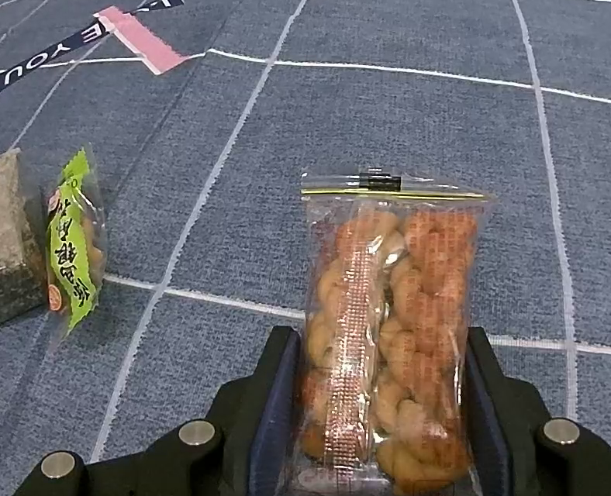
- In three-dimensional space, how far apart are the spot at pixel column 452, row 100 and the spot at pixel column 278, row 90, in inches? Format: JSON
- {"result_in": 3.0}
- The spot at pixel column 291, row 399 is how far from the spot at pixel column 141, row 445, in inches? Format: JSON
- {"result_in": 2.0}
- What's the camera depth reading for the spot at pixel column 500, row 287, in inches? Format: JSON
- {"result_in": 5.3}
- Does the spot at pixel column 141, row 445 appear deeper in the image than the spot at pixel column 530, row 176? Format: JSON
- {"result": false}
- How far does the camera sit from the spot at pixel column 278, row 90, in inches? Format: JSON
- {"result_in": 8.0}
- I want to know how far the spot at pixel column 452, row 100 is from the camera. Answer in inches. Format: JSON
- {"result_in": 7.4}
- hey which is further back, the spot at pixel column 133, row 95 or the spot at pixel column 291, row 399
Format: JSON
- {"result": "spot at pixel column 133, row 95"}
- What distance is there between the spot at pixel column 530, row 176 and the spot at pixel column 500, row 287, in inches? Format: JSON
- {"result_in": 2.0}
